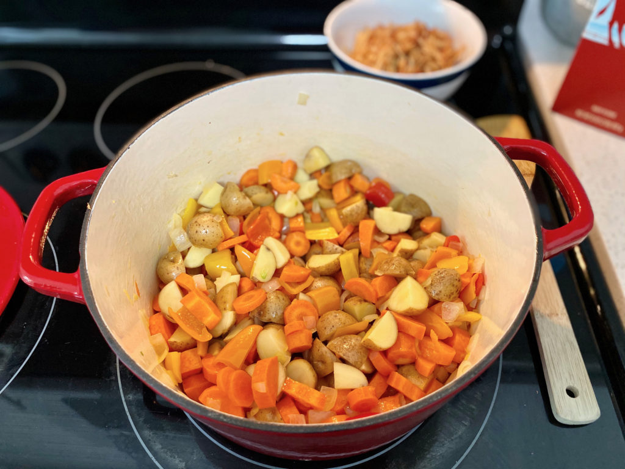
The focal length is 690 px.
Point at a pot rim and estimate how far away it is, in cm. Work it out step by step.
Location: (307, 428)
Opposite edges: (85, 290), (528, 306)
Size in pixels = √((528 - 85)² + (306 - 290)²) = 443 px
True size ≈ 21.7 cm
Depth = focal length · true size / size in pixels = 690 · 21.7 / 443 = 33.8 cm
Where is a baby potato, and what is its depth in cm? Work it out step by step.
Location: (272, 308)
Opposite edges: (259, 319), (286, 295)
Size in pixels = √((286 - 259)² + (319 - 295)²) = 36 px
True size ≈ 2.3 cm
Depth = focal length · true size / size in pixels = 690 · 2.3 / 36 = 44.1 cm
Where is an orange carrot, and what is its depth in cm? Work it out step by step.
Location: (265, 382)
Opposite edges: (263, 408), (267, 358)
Size in pixels = √((267 - 263)² + (408 - 358)²) = 50 px
True size ≈ 2.9 cm
Depth = focal length · true size / size in pixels = 690 · 2.9 / 50 = 40.0 cm
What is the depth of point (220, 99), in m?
0.46
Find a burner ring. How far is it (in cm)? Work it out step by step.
Location: (152, 75)
Opposite edges: (93, 123), (227, 65)
Size in pixels = √((227 - 93)² + (123 - 65)²) = 146 px
True size ≈ 13.3 cm
Depth = focal length · true size / size in pixels = 690 · 13.3 / 146 = 62.9 cm
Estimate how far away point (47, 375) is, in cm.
43.8
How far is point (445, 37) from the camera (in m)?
0.61
